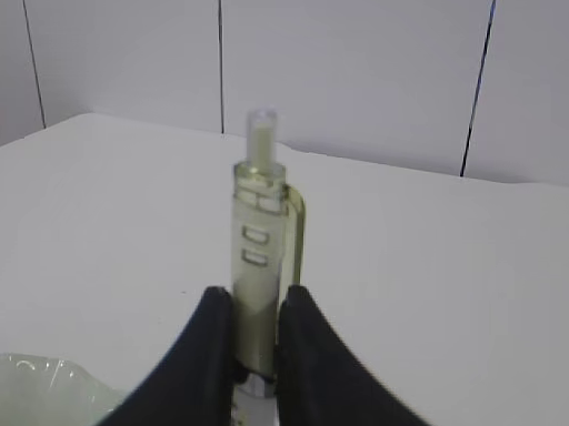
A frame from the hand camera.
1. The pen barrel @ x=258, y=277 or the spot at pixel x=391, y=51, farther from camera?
the spot at pixel x=391, y=51
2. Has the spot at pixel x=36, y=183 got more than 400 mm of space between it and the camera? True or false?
true
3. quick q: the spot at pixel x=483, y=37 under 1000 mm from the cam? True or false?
true
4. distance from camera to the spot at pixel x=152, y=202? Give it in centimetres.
69.8 cm
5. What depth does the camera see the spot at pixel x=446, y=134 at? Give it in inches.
31.8 in
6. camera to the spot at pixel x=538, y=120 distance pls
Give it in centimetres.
75.9 cm
